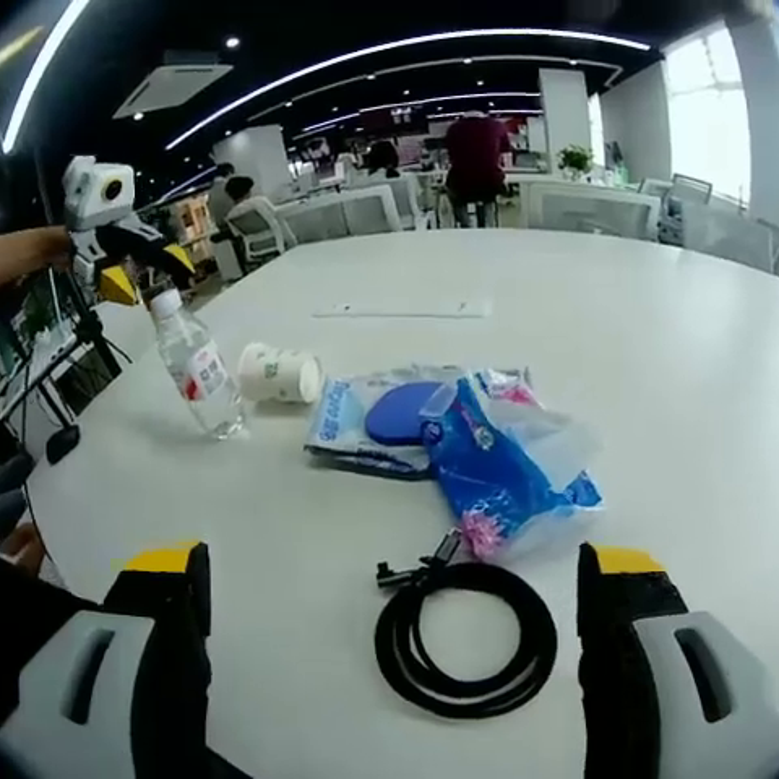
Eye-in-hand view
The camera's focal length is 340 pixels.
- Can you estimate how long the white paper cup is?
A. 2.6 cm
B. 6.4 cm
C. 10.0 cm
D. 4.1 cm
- C
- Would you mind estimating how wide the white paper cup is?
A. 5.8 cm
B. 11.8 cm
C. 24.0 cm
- A
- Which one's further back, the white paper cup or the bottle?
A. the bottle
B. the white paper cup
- B
